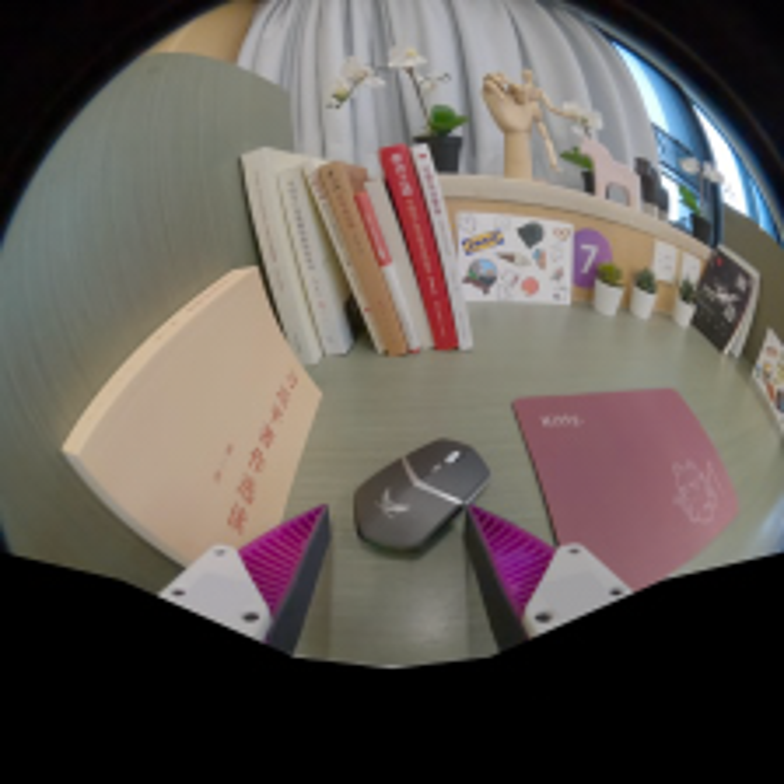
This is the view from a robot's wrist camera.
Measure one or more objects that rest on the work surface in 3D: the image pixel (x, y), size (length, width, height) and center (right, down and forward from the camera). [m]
- black computer mouse: [421, 491]; [0.095, 0.056, 0.030]; [0.021, 0.073, 0.202] m

